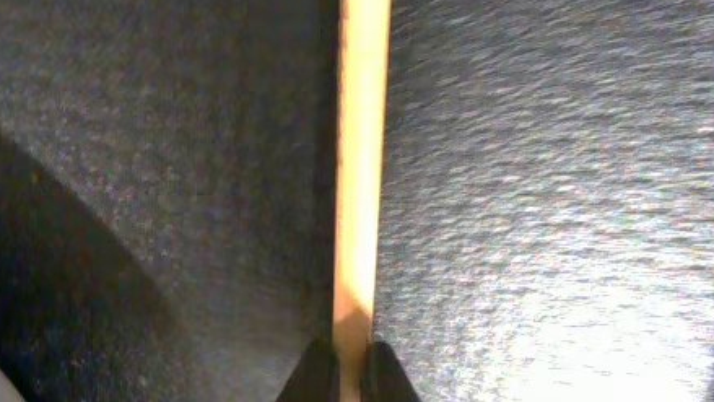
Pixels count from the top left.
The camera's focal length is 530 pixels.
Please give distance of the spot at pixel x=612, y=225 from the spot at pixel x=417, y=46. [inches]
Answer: 1.8 inches.
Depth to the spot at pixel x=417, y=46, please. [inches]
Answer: 3.2 inches.
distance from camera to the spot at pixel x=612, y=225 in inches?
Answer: 3.6 inches.
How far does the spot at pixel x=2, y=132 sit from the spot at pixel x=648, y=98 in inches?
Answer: 4.2 inches.
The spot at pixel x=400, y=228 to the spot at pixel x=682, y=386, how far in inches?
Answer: 2.4 inches.
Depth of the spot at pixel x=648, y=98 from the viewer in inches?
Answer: 3.3 inches.
